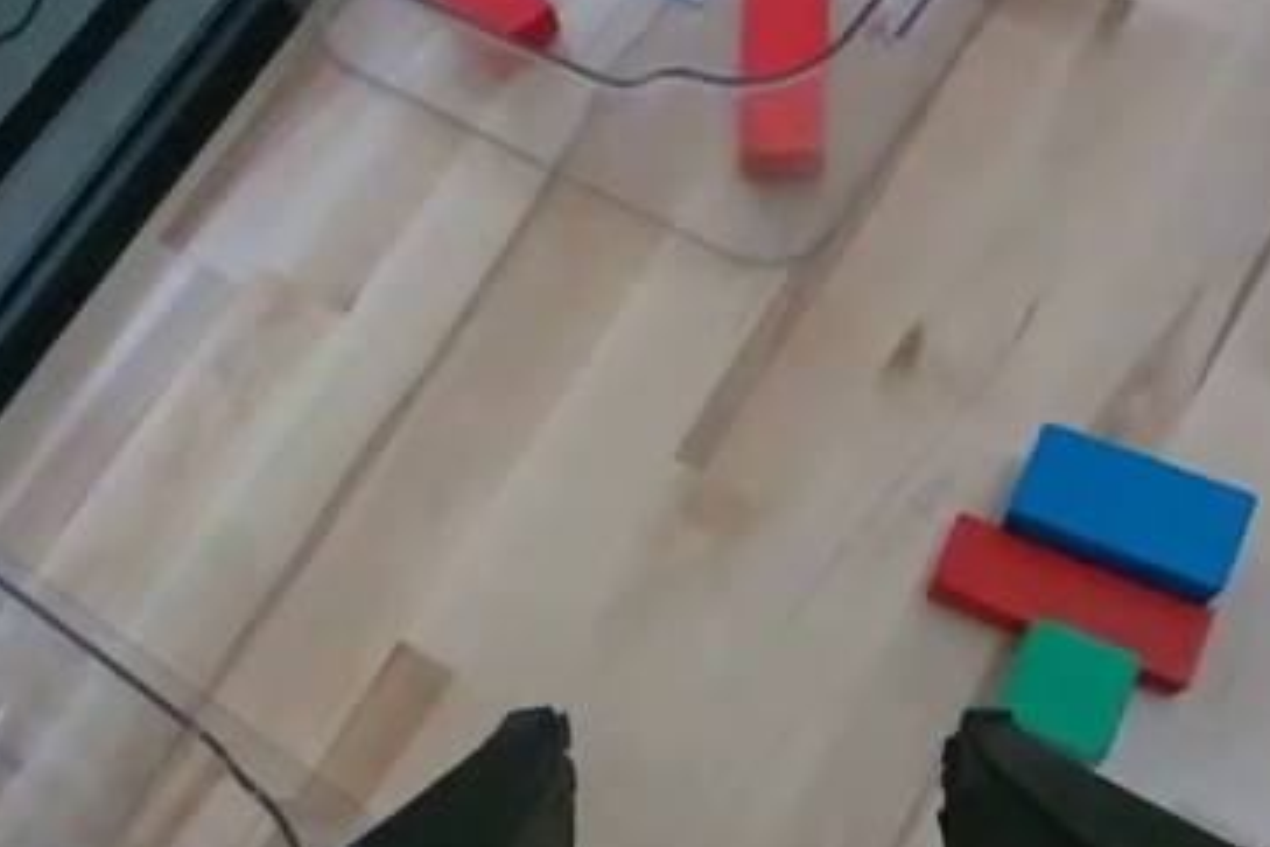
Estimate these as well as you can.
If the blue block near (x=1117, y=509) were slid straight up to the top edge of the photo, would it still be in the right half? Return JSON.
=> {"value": "yes"}
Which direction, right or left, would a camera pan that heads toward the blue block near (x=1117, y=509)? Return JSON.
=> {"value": "right"}
